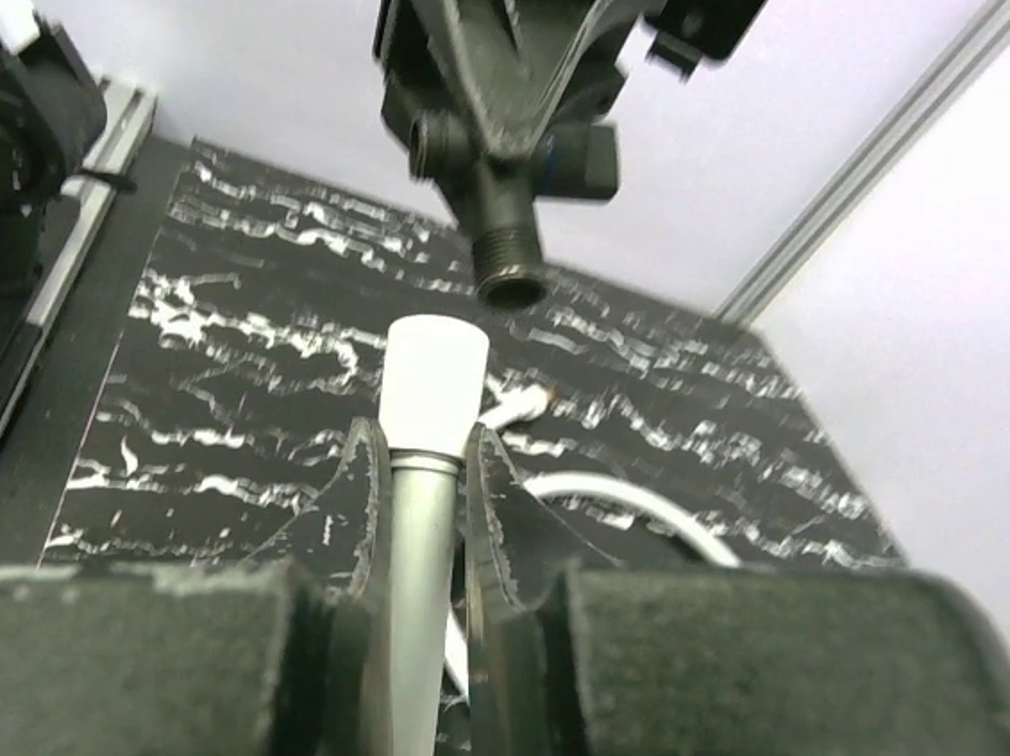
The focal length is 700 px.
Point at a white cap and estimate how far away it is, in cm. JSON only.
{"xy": [435, 354], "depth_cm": 14.2}
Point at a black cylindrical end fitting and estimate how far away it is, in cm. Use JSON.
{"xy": [506, 252], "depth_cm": 19.2}
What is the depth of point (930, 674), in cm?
3.0
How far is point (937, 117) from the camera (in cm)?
72.4
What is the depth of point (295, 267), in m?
0.569
